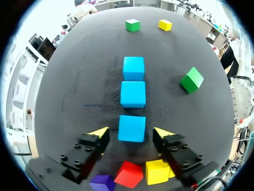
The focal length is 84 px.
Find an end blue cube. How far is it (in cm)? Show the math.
Position in the image: (132, 128)
Endpoints: (118, 127), (145, 129)
Apparent size = sqrt((145 - 118)^2 + (129 - 127)^2) = 27 px
Physical size: about 3.0 cm
Depth = focal length * physical size / apparent size = 84 * 3.0 / 27 = 9.3 cm
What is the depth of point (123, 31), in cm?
18.9
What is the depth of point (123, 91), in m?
0.103
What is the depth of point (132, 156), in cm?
10.6
